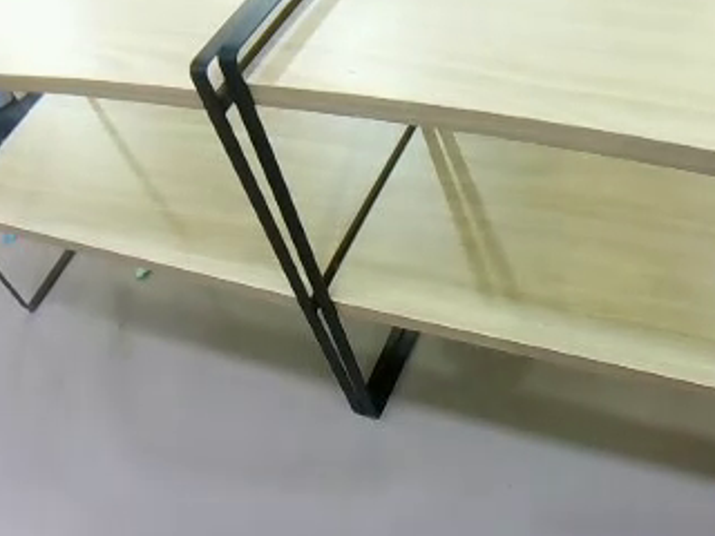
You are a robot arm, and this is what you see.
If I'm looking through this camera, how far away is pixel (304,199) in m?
~0.595 metres
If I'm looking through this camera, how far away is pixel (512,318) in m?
~0.488 metres
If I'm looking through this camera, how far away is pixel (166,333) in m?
~0.755 metres
